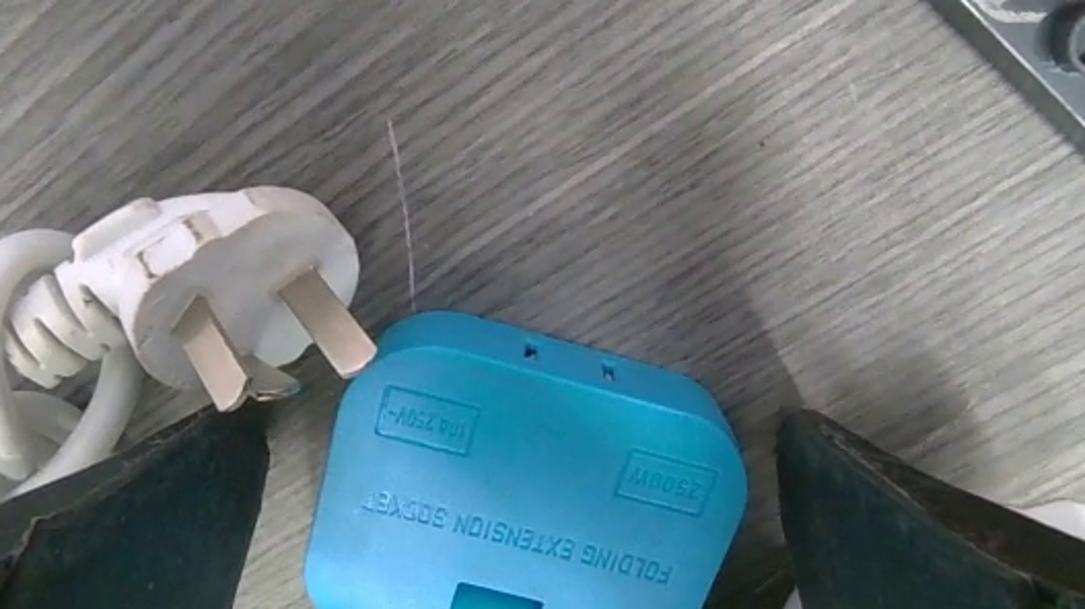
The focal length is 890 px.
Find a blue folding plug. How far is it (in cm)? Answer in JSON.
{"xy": [528, 517], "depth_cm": 13.8}
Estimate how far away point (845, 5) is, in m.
0.13
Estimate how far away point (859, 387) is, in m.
0.15
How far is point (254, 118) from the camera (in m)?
0.14
